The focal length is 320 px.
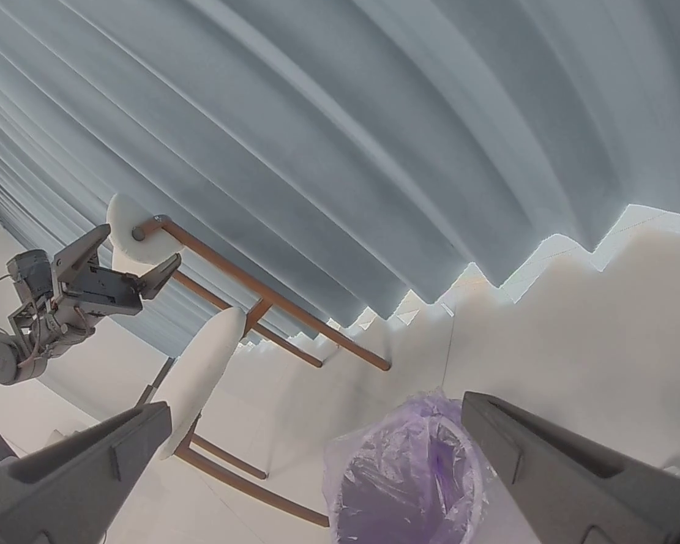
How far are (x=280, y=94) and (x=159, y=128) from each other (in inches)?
12.95

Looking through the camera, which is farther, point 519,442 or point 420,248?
point 420,248

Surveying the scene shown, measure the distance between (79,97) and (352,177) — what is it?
81.4 cm

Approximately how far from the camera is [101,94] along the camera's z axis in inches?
25.44

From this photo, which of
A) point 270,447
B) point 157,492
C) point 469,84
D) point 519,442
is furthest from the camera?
point 157,492

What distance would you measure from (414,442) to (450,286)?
526 mm

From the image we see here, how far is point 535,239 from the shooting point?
65.1 centimetres

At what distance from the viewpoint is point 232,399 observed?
62.26 inches

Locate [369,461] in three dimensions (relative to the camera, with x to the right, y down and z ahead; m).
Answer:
(0.043, 0.266, 0.410)

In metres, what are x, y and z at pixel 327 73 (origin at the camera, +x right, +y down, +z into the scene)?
(-0.017, -0.309, 0.442)

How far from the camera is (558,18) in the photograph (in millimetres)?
287

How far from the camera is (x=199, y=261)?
1.06m

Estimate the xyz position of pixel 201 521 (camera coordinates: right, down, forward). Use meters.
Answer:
(-0.541, 1.019, 1.026)

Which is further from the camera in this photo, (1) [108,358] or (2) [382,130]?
(1) [108,358]

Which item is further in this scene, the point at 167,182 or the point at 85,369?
the point at 85,369

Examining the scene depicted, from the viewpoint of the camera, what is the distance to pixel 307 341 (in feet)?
4.13

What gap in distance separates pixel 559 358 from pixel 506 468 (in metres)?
0.57

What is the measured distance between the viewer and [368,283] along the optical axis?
89.6 centimetres

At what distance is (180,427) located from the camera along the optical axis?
0.51 meters

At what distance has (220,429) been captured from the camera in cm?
146.3

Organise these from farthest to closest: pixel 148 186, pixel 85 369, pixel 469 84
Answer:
1. pixel 85 369
2. pixel 148 186
3. pixel 469 84

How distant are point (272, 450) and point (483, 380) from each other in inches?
30.73

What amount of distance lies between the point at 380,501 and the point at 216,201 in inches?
32.00
